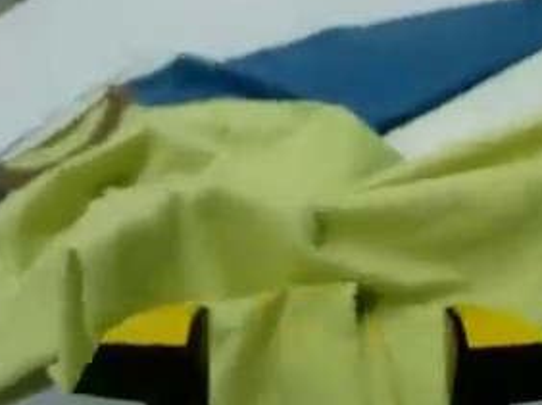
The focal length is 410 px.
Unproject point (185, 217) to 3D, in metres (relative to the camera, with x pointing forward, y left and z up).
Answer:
(0.165, 0.035, -0.007)

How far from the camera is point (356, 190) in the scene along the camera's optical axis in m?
0.174

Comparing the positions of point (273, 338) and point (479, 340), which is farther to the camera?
point (273, 338)

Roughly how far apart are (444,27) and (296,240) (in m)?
0.261

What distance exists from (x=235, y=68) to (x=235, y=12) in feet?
0.429

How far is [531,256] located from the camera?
15.4cm

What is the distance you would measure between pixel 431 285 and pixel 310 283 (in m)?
0.050

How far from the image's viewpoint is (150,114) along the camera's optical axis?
10.51 inches

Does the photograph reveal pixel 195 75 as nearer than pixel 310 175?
No

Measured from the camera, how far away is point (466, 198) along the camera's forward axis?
154 mm

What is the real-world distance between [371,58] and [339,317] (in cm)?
21.0

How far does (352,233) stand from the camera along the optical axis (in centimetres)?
16.4

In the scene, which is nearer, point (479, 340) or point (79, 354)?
point (479, 340)

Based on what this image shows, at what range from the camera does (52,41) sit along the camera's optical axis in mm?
459

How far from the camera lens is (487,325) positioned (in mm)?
94

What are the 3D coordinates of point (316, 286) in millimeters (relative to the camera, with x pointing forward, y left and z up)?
(163, -18, -34)

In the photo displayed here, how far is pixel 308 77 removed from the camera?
28.1 centimetres
